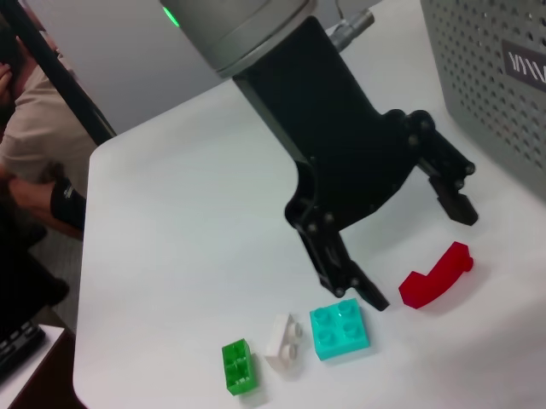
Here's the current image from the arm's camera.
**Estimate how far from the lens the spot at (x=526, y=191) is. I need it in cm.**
35.2 centimetres

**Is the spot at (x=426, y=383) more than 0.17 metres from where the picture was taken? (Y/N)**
Y

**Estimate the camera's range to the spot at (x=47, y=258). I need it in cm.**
212.6 centimetres

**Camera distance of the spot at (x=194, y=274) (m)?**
0.421 metres

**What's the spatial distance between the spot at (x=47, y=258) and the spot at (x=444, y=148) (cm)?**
215.2 centimetres

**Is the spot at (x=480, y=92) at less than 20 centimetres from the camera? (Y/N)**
N

